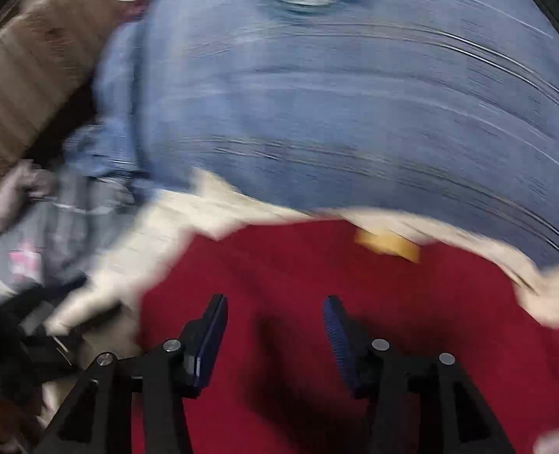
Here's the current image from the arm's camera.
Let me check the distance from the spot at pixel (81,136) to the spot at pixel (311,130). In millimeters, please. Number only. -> 527
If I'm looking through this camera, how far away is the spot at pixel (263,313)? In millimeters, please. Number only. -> 176
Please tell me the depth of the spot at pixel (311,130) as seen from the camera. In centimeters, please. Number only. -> 29.1
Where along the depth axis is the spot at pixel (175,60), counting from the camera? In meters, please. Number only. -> 0.343
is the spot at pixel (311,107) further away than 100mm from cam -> Yes
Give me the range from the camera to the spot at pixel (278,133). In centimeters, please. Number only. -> 31.1
